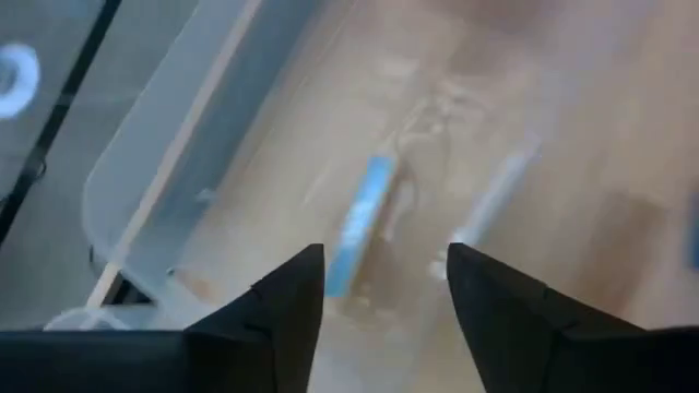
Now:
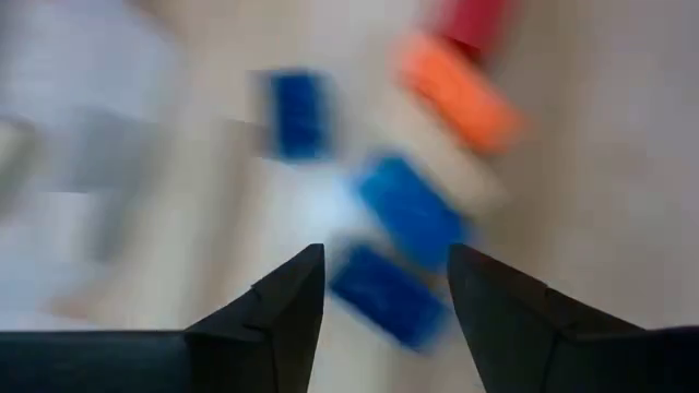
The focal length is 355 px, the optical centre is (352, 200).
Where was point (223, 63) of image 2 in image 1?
[637, 126]
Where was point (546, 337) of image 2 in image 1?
on the gripper
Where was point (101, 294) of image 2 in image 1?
[399, 357]
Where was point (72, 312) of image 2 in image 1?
[356, 367]
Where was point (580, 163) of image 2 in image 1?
out of view
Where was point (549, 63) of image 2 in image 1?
out of view
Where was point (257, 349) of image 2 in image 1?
on the gripper
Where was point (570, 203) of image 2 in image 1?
out of view
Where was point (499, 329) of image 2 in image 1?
on the gripper
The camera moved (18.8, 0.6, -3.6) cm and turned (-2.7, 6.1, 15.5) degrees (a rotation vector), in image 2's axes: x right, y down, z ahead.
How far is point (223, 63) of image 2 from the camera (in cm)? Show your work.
Match in image 1: (637, 126)
Lens distortion: small
Corrected for the turn = (637, 126) rotated by (2.7, -6.1, -15.5) degrees = (554, 50)
Shift in x = 554 - 223 = 331 px
Pixels from centre = 554 - 352 = 202 px
Depth = (focal length · move right - pixels from centre · move ahead) / shift = (355 · 18.8 - 202 · (-3.6)) / 331 = (6674 - (-727.2)) / 331 = 7401.2 / 331 = 22.4 cm
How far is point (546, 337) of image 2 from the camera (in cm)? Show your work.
Match in image 1: it moves with the camera, so can't triangulate
Depth ≈ 6.0 cm
